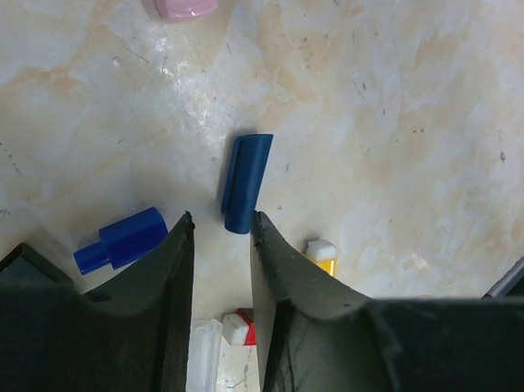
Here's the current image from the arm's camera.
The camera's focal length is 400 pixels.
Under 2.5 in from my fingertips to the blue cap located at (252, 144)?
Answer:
yes
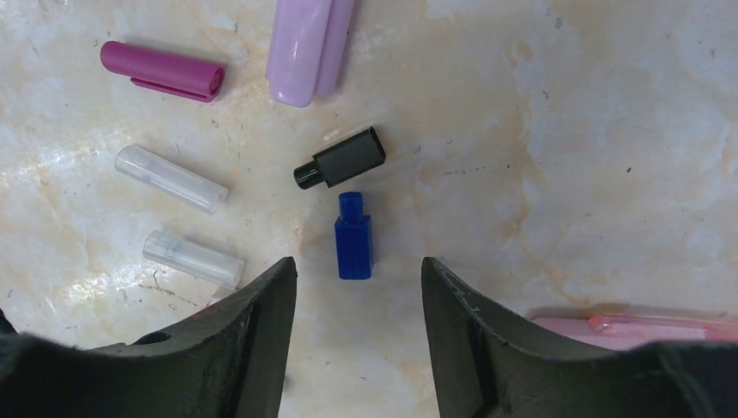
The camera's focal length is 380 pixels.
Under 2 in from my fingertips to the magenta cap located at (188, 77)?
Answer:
no
